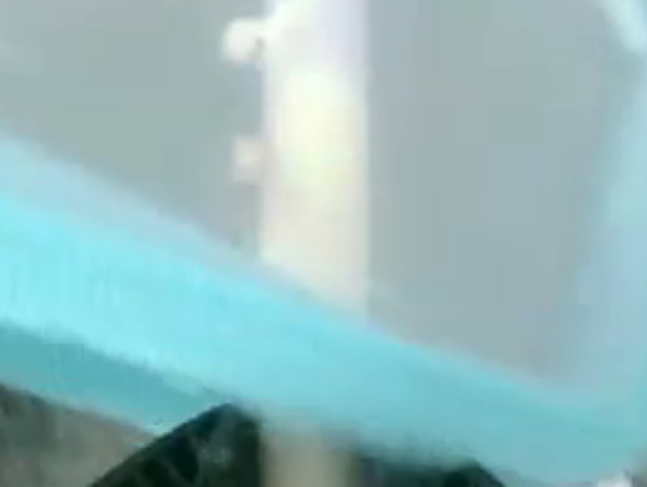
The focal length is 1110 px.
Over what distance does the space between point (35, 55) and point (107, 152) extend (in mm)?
20

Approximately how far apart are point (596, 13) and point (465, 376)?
0.305 ft

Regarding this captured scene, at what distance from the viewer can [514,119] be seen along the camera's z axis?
7.72 inches

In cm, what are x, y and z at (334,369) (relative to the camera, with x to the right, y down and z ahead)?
(0.1, 1.4, 12.0)

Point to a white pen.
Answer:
(312, 139)

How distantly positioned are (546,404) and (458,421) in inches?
0.49

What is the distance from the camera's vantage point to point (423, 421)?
12.5 cm

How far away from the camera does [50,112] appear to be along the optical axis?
198 millimetres

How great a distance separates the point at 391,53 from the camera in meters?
0.19

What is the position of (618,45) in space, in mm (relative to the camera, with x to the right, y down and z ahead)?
(52, -35, 195)

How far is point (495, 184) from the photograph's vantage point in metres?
0.20

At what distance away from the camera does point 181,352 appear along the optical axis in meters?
0.12

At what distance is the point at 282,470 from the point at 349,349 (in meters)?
0.01

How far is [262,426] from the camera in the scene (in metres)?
0.12

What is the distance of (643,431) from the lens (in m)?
0.14
